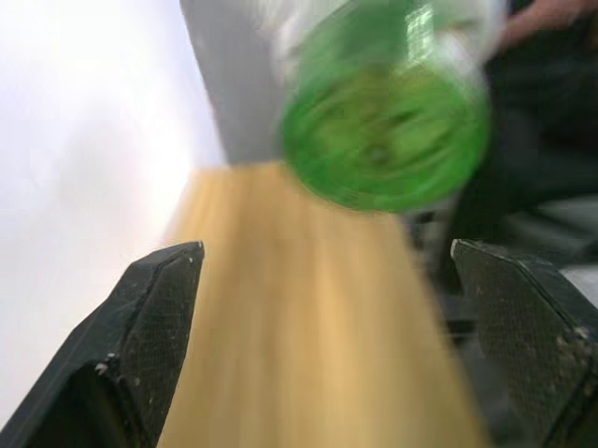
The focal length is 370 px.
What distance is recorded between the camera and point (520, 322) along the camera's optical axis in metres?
0.07

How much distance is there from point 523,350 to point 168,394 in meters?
0.07

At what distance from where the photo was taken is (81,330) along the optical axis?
0.06m

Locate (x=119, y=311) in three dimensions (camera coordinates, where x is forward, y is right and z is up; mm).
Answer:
(65, -31, -16)

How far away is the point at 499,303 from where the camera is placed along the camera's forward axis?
0.267 feet

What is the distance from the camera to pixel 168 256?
0.276ft

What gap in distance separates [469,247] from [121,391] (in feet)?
0.28

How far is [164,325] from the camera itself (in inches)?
2.92

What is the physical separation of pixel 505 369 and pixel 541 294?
0.067 ft

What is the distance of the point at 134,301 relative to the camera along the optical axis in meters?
0.07

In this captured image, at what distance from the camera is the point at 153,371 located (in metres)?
0.07

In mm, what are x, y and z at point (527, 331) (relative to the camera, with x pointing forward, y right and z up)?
(71, 46, -22)

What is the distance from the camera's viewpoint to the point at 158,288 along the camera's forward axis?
0.237 feet

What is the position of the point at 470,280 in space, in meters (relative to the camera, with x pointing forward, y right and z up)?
(0.095, 0.046, -0.016)

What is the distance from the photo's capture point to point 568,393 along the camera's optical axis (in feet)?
0.20

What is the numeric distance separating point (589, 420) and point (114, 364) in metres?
0.08
